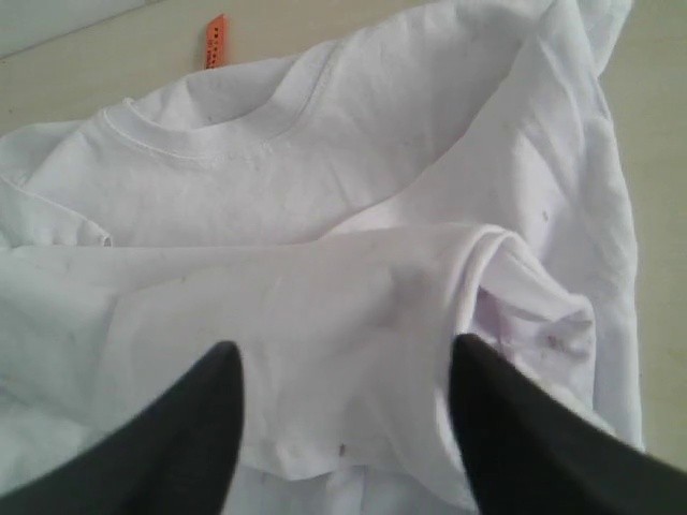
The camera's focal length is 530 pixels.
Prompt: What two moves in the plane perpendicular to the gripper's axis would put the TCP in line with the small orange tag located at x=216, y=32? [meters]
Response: Left 0.075m, then up 0.076m

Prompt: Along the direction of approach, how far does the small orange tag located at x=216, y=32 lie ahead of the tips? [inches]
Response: 9.7in

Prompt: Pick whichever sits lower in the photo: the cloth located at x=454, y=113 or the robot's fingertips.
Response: The robot's fingertips

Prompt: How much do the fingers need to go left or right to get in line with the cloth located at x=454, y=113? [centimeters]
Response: Right 5.0cm

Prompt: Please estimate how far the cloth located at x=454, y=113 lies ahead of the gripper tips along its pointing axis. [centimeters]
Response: 14.1cm

